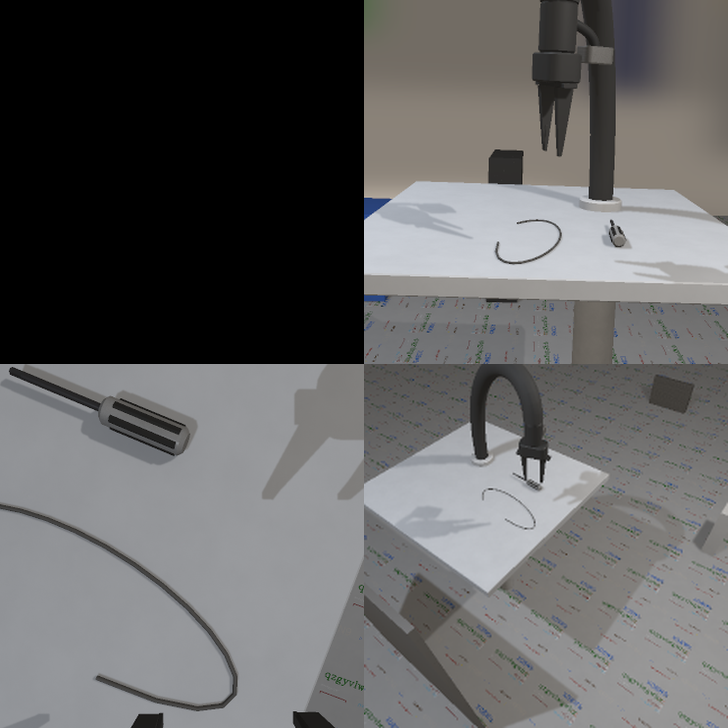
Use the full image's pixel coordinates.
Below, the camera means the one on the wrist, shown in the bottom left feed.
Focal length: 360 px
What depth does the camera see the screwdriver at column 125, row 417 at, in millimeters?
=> 256
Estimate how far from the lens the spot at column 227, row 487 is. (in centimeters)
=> 27.3
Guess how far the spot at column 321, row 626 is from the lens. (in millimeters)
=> 269
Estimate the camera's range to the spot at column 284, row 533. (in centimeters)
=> 27.0
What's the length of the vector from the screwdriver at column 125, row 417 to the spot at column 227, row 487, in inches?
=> 3.5
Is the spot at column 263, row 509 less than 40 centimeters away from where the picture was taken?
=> Yes.
